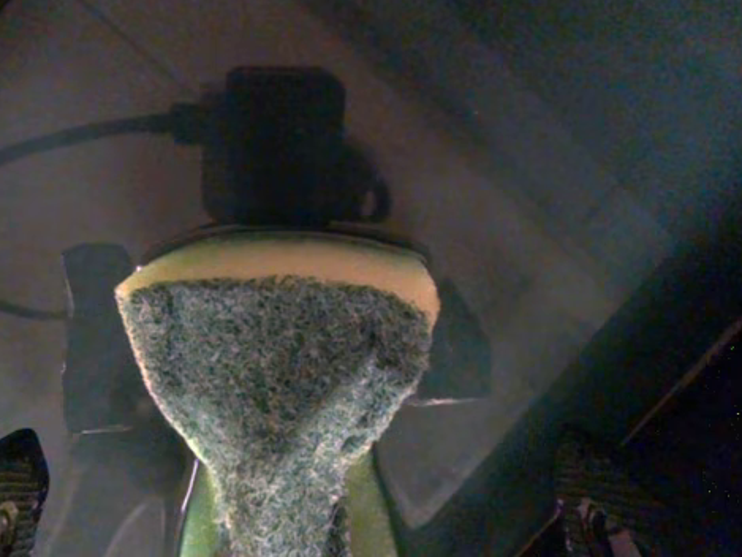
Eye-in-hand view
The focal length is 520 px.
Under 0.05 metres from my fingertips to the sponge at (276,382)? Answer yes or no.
Yes
